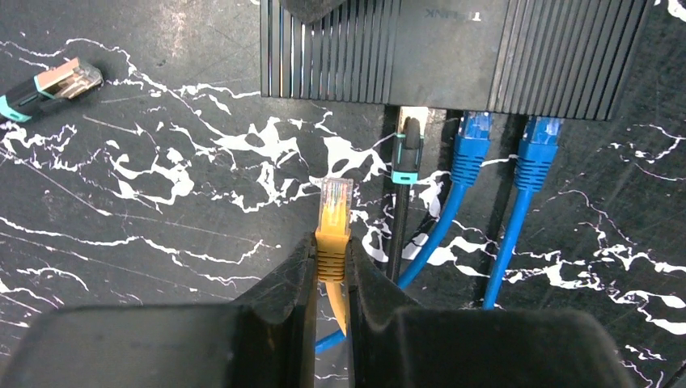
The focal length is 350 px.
Taking 10 cm as the threshold, is point [268, 119] beyond it from the camera? Write 1 for yes and 0 for no.
1

Say how far point [447, 280] is from point [544, 166]. Reply in plain English.
Roughly 7.9 cm in a straight line.

Measure point [268, 119] to point [367, 137], straight line. Reply in plain English.
I get 4.7 cm.

Point [447, 280] or point [544, 166]: which one is nearer the camera? Reply in plain English.
point [544, 166]

Using depth, how far is point [531, 141] from point [175, 235]? Reply in plain English.
Estimated: 18.1 cm.

What's the z-distance of point [403, 104] from the camera? Reply in plain English.
About 13.6 cm from the camera.

